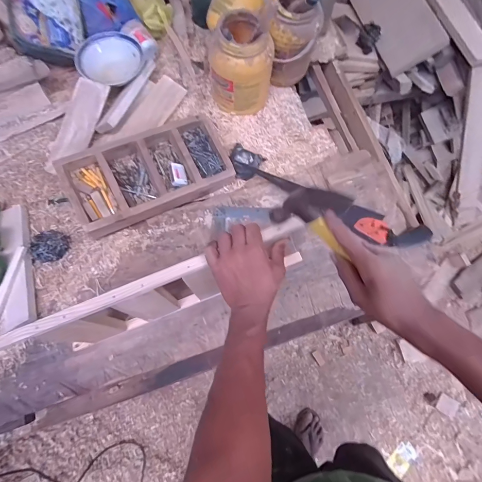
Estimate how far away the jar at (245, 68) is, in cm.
76.4
